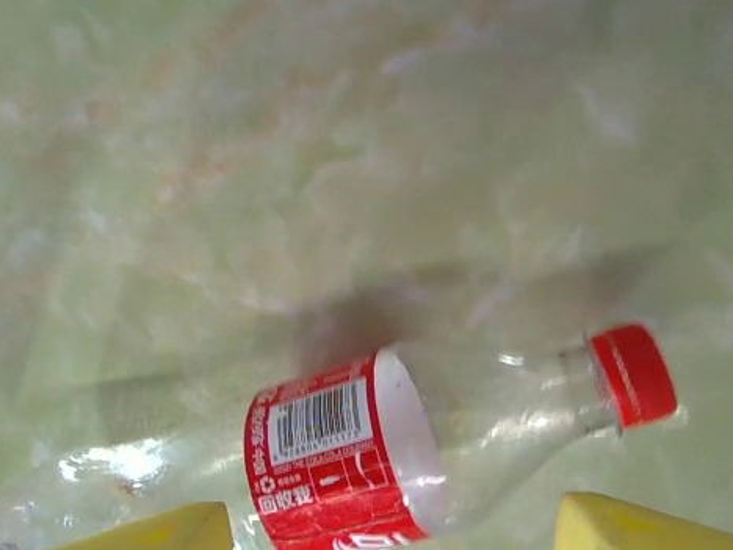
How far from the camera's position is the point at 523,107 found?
0.204 metres

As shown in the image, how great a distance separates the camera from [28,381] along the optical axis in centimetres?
26.2

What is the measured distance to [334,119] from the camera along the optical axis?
8.53 inches

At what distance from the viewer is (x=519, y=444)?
226 mm

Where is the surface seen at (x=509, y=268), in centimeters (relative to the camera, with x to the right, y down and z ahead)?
(5.1, -0.2, 21.5)

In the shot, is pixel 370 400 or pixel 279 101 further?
pixel 279 101

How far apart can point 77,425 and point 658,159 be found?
0.824 feet

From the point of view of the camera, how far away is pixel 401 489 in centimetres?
17.4

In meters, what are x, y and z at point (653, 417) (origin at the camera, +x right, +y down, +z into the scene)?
(0.085, 0.042, 0.177)

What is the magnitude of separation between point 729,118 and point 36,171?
0.825 feet

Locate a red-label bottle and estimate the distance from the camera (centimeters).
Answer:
(339,463), 17.7 centimeters

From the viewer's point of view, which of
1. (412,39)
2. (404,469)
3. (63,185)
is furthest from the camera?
(63,185)

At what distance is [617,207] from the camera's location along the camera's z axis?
0.669 ft

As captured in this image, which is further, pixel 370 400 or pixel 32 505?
pixel 32 505

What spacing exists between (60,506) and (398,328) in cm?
17.7

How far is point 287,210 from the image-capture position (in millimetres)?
226

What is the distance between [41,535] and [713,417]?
28.8 cm

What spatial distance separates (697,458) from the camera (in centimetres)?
21.5
